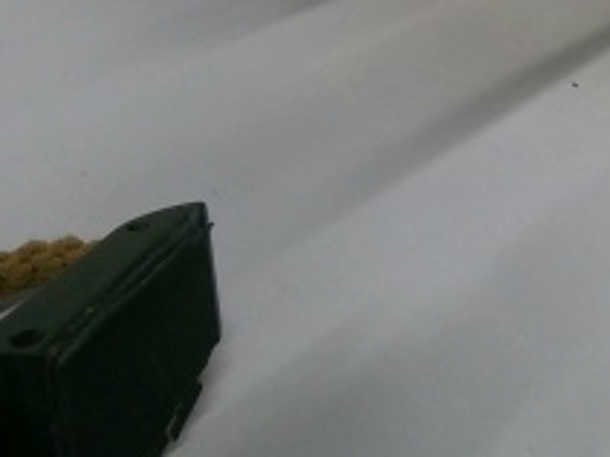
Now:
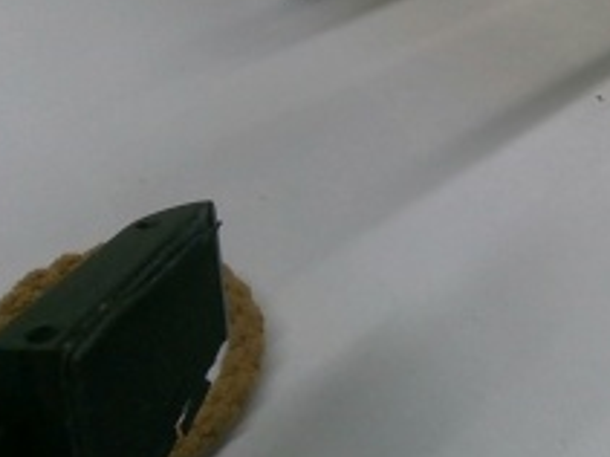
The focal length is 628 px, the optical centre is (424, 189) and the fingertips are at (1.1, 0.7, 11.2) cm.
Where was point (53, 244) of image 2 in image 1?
out of view
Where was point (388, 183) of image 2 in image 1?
[351, 174]
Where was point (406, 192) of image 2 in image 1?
[370, 183]
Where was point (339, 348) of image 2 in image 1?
[298, 349]
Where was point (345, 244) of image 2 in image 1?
[304, 239]
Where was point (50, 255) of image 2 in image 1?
out of view
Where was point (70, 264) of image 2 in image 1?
out of view
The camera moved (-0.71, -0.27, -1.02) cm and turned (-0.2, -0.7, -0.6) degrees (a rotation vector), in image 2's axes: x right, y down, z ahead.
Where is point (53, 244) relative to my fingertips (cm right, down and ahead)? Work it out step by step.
Same point in image 1: out of view, so can't triangulate
Depth by eye ≈ 14.7 cm
Right of the camera = (x - centre x) · depth / focal length = (53 - 424) · 14.7 / 628 = -8.7 cm
Down from the camera = (y - centre y) · depth / focal length = (244 - 189) · 14.7 / 628 = 1.3 cm
From the fingertips = (right, down, depth) - fingertips = (-8.7, 1.3, 14.7) - (1.1, 0.7, 11.2) = (-9.8, 0.6, 3.5) cm
Between the fingers? no
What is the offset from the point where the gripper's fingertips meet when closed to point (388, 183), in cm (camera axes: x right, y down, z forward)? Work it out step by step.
Same point in image 1: (351, 174)
Lens distortion: small
Without the rotation = (351, 174) rotated by (0.2, 0.7, 0.6) degrees = (359, 171)
Shift in x = 359 - 388 = -29 px
Pixels from centre = 359 - 424 = -65 px
Depth = (focal length · move right - pixels from centre · move ahead) / shift = (628 · (-0.71) - (-65) · (-1.02)) / (-29) = (-445.88 - 66.3) / (-29) = -512.18 / (-29) = 17.7 cm
Right of the camera = (x - centre x) · depth / focal length = (388 - 424) · 17.7 / 628 = -1.0 cm
Down from the camera = (y - centre y) · depth / focal length = (183 - 189) · 17.7 / 628 = -0.2 cm
From the fingertips = (right, down, depth) - fingertips = (-1.0, -0.2, 17.7) - (1.1, 0.7, 11.2) = (-2.1, -0.9, 6.5) cm
Between the fingers? no
